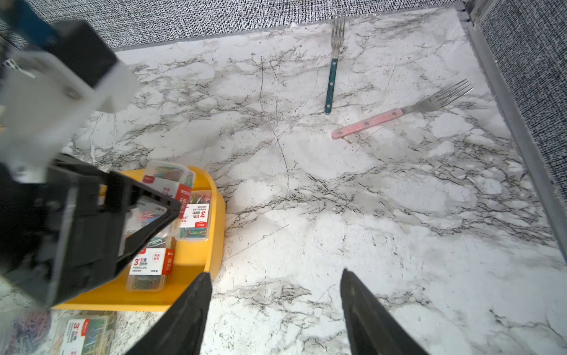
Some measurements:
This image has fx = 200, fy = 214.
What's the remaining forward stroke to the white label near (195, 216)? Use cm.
17.1
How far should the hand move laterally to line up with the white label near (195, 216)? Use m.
0.120 left
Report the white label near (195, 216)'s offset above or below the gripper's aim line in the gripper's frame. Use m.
0.096 down
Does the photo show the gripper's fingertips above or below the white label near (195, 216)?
below
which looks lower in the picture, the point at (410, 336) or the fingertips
the point at (410, 336)
